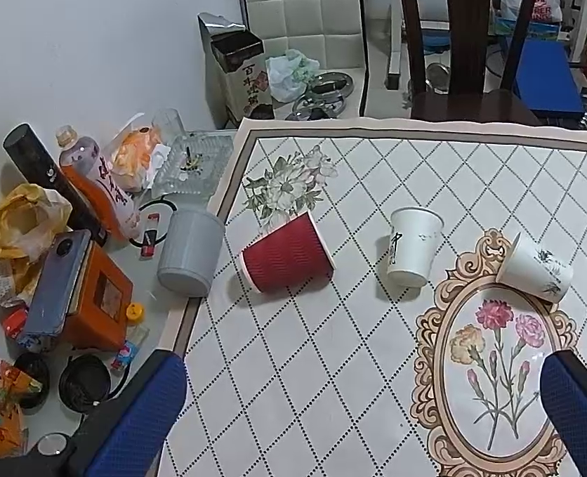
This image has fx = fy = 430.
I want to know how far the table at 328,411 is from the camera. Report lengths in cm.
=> 48.8
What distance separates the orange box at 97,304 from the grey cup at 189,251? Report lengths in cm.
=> 15.3
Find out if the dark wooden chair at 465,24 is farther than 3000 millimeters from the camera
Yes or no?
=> no
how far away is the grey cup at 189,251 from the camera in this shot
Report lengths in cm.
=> 58.0
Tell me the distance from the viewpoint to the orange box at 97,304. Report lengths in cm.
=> 54.7
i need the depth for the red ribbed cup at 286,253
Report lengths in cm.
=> 54.8
